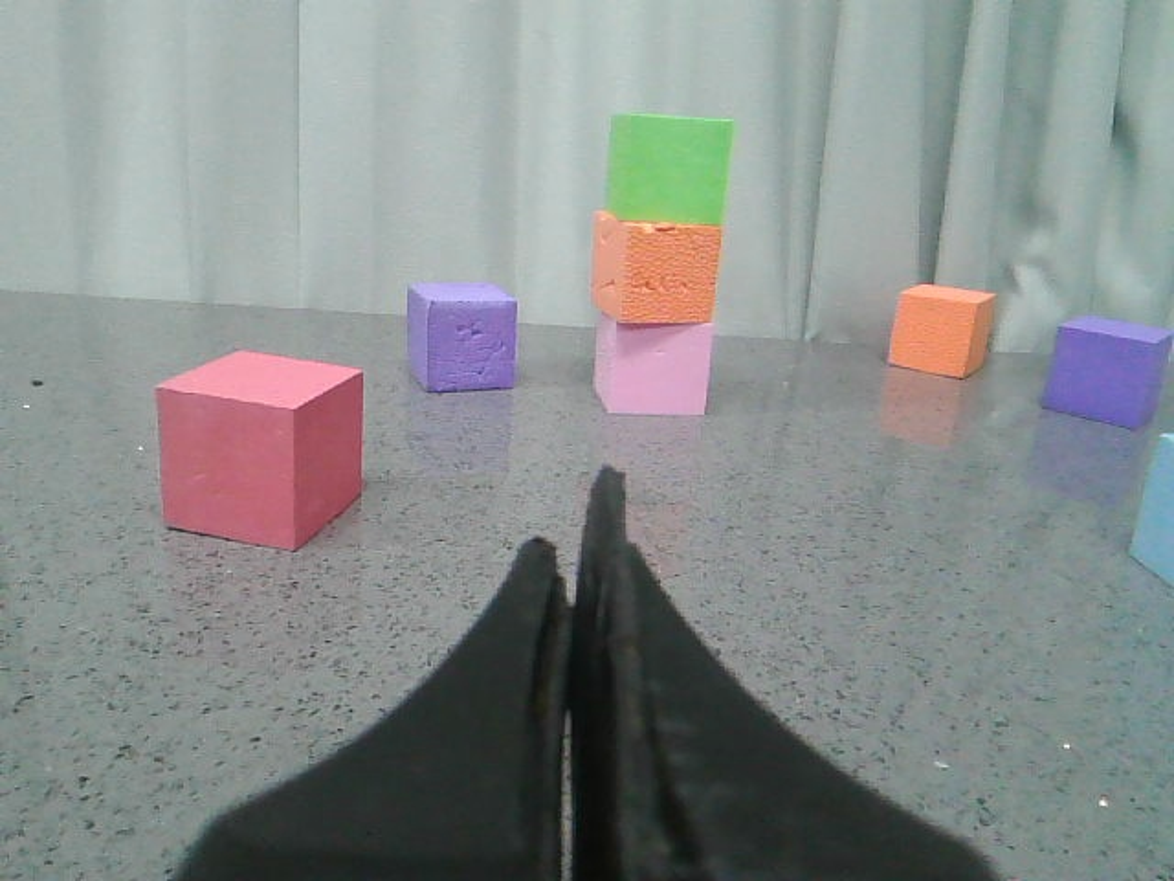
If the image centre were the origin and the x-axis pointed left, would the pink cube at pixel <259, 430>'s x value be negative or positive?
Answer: positive
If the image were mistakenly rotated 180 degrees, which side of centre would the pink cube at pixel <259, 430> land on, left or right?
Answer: right
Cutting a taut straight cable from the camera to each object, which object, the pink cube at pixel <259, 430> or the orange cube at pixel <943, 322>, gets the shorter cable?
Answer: the pink cube
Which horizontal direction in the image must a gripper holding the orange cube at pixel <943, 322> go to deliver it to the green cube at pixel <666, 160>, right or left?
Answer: left
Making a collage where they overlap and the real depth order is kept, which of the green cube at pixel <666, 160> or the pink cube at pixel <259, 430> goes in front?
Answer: the pink cube
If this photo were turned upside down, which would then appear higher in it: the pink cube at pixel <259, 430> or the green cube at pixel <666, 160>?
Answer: the pink cube
